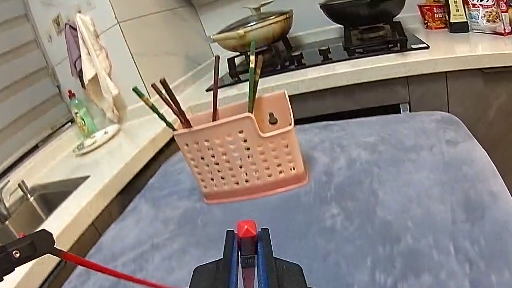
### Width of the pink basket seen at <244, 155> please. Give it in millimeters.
179 mm

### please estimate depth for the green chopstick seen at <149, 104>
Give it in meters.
0.413 m

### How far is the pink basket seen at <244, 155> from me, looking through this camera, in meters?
0.452 m

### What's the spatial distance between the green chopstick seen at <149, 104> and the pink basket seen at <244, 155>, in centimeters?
16.4 cm

